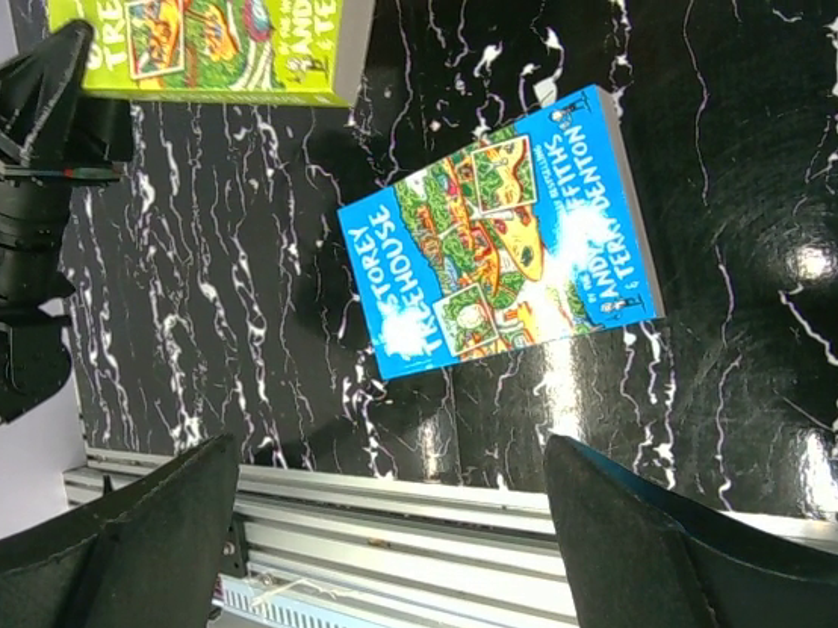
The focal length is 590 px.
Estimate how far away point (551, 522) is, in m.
0.402
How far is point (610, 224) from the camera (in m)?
0.322
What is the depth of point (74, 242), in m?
0.728
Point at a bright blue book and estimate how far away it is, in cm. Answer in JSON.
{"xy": [509, 245], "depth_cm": 36.1}
